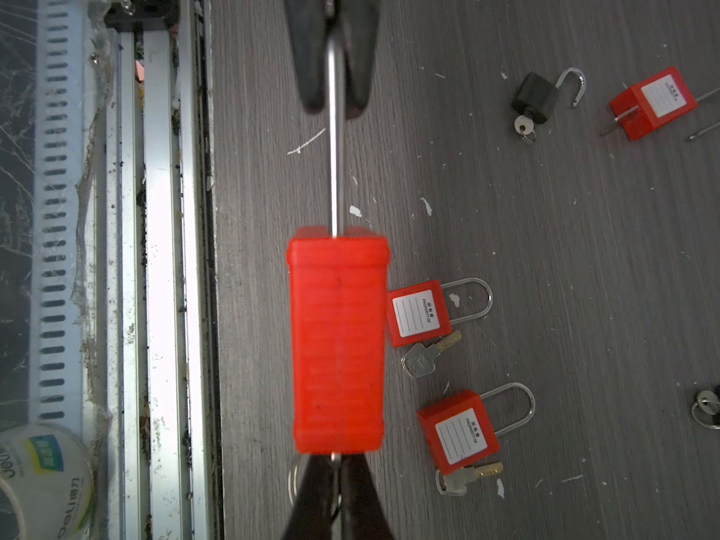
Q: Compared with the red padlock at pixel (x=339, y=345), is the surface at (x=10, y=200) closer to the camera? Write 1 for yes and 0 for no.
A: 0
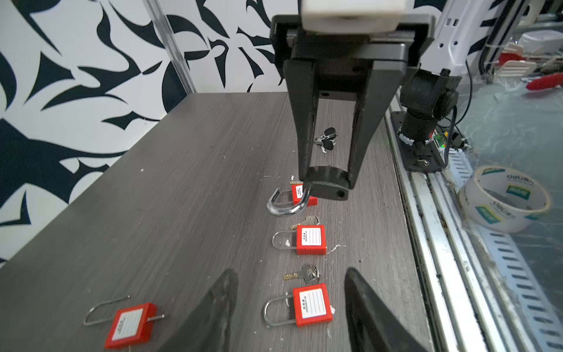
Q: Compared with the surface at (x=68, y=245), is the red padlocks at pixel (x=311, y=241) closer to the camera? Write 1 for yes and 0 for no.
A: 1
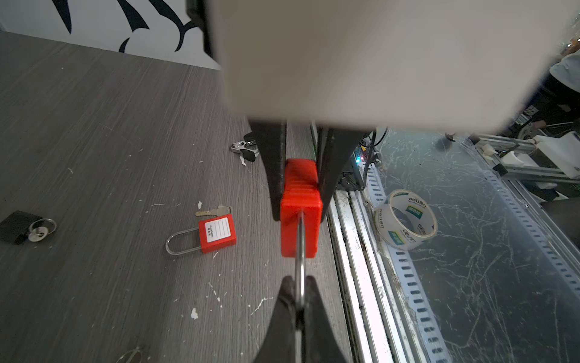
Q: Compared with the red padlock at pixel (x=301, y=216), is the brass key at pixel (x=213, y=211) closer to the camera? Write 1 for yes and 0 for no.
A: 0
